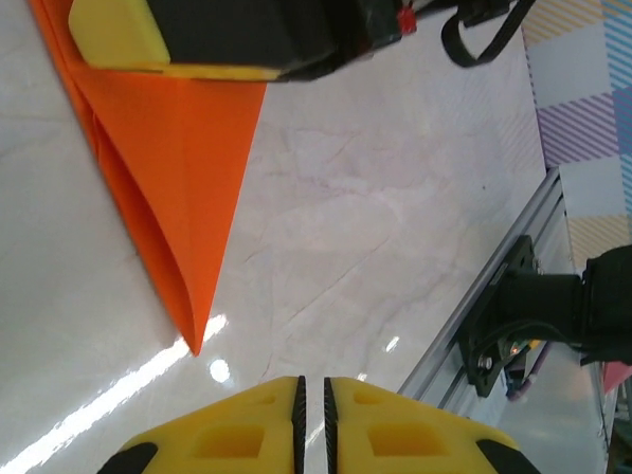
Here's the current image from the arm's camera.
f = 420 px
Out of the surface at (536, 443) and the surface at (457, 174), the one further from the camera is the surface at (536, 443).
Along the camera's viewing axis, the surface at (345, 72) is 24.5 centimetres out.
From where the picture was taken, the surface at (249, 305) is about 18.5 centimetres away.
